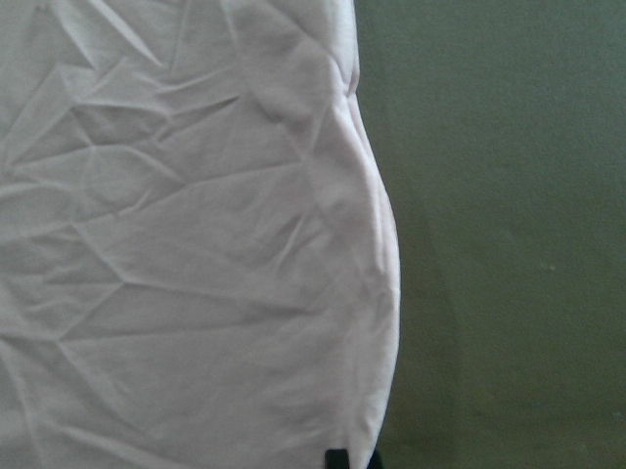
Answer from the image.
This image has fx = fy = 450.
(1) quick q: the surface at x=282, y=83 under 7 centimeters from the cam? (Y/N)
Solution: N.
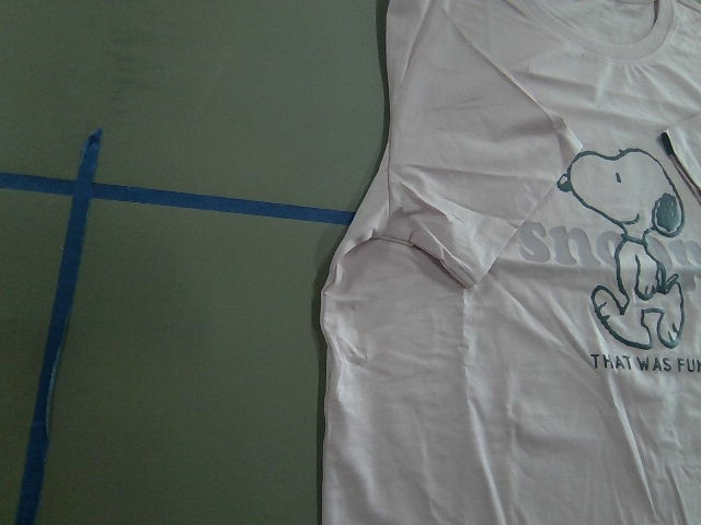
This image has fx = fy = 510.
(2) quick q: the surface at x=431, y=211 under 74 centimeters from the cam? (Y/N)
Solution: Y.
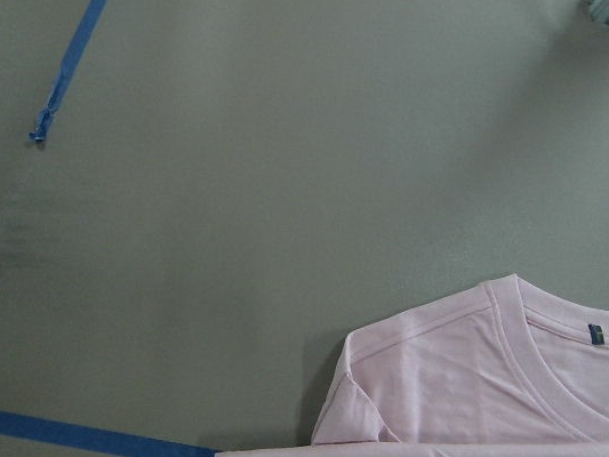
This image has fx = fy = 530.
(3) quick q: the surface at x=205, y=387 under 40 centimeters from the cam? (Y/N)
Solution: Y.
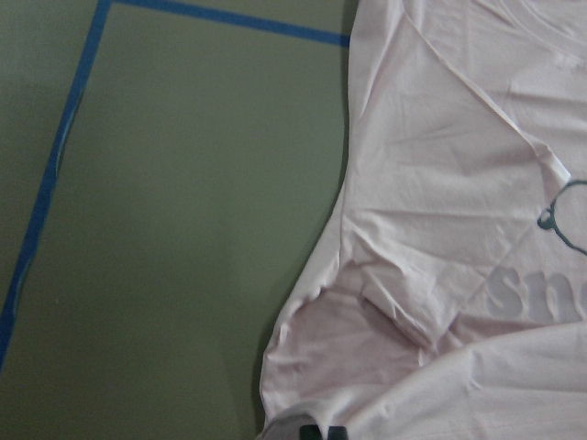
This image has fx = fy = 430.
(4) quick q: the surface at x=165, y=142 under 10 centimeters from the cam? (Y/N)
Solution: N.
